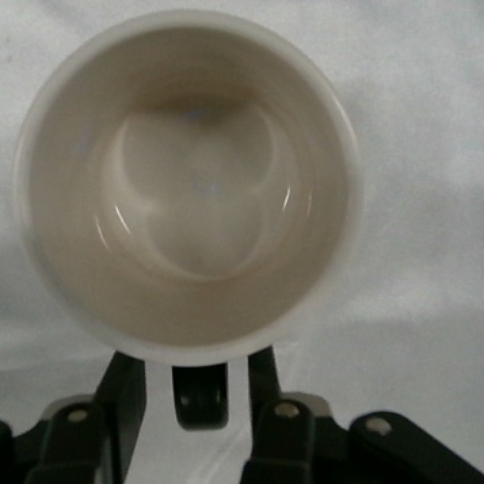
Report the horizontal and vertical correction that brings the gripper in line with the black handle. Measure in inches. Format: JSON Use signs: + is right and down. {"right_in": 0.1, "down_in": 0.1}
